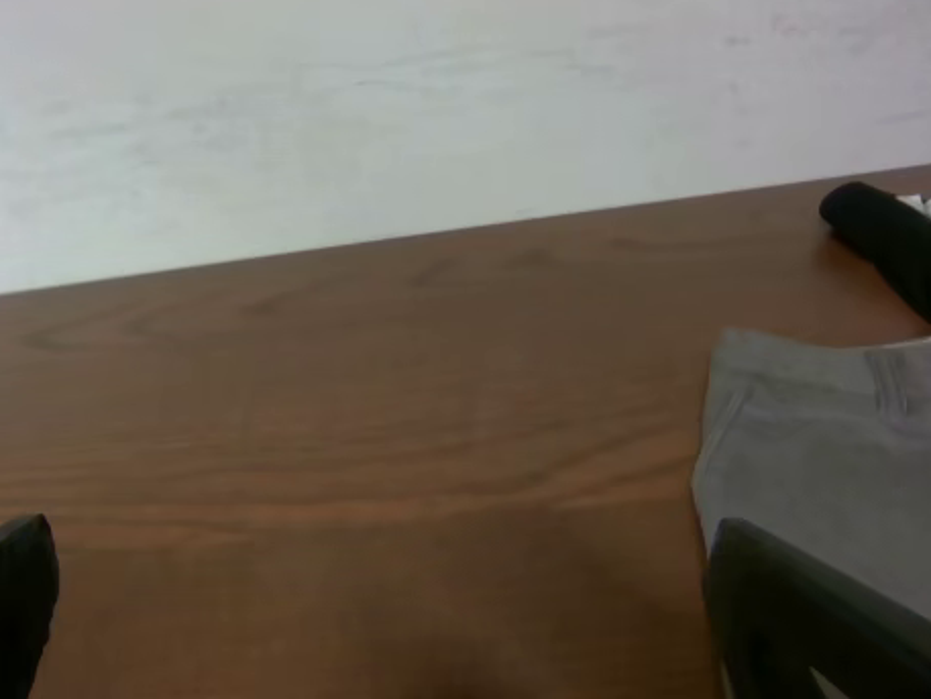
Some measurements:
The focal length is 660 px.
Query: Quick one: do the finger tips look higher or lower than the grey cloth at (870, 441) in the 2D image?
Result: lower
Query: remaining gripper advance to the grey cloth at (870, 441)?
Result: 19.2 cm
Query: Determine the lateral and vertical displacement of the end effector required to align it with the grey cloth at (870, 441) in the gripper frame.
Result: right by 23.4 cm / down by 10.7 cm
